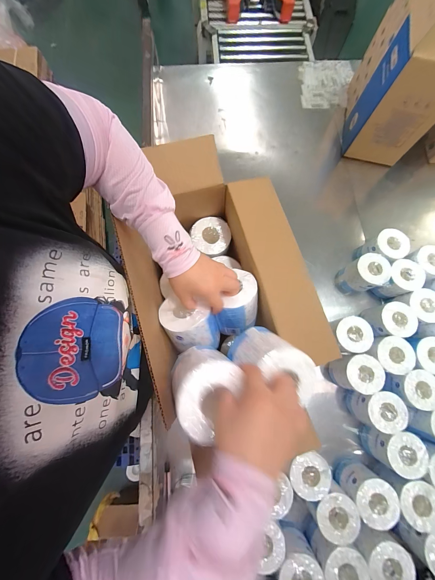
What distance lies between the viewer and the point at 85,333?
0.228 m

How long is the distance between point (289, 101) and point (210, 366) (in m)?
1.236

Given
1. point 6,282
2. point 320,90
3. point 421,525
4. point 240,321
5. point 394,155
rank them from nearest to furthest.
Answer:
point 6,282 → point 240,321 → point 421,525 → point 394,155 → point 320,90

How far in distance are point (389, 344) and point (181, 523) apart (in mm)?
652

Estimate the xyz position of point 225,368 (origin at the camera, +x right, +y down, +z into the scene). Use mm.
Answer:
(10, 101, 298)

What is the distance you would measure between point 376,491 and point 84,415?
0.712 metres

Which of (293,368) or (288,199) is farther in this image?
(288,199)

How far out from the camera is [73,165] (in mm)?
240

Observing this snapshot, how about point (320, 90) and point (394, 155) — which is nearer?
point (394, 155)

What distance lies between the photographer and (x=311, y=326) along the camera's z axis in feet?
1.640

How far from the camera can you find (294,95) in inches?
40.80

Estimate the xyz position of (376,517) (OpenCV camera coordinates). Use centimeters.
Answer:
(36.9, 52.9, 53.4)

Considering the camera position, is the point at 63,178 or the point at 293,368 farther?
the point at 293,368

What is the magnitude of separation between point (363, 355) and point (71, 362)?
68.5 cm

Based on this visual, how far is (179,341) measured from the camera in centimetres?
42.5

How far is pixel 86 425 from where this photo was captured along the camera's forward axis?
0.207 meters

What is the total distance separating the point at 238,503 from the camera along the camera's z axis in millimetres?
198

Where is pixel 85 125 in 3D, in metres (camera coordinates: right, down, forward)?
(-0.150, -0.187, 0.262)

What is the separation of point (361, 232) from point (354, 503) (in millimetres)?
888

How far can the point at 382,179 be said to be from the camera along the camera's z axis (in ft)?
3.066

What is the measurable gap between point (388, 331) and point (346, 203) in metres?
0.586

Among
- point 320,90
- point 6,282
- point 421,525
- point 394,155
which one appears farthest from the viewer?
point 320,90

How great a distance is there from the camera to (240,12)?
1.532 metres
